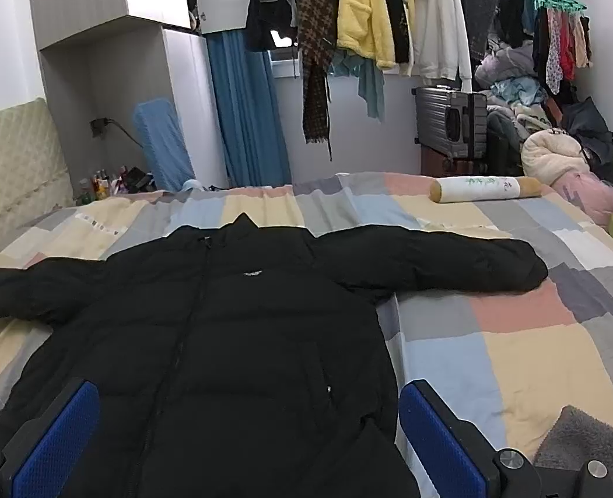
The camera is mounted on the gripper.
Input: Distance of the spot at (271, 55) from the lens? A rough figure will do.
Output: 210 cm
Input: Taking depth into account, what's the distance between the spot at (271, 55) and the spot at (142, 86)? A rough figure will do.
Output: 100 cm
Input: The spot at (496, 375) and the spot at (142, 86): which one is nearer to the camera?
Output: the spot at (496, 375)
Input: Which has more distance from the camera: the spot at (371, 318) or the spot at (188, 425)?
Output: the spot at (371, 318)
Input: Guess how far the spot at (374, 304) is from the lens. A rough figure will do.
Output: 57 cm
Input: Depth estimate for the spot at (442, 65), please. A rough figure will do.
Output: 139 cm
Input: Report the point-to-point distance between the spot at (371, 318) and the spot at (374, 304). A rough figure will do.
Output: 5 cm
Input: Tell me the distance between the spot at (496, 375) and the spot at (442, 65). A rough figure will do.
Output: 143 cm
